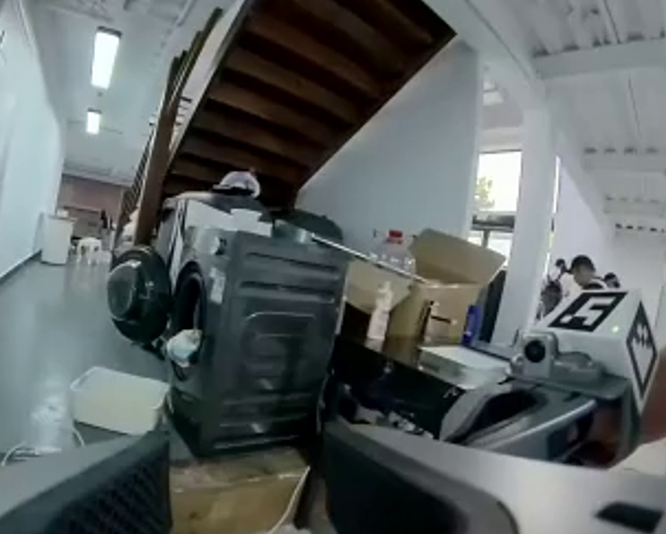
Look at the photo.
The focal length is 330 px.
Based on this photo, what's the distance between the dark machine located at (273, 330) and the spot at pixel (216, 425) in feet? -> 1.3 feet.
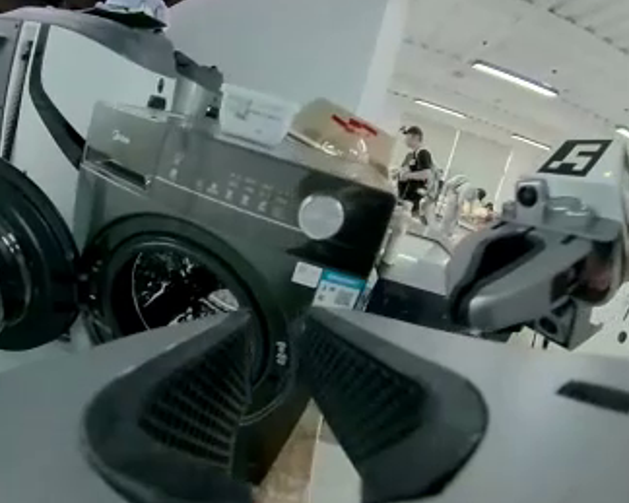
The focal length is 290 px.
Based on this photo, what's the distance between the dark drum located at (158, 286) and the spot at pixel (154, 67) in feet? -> 2.3 feet.
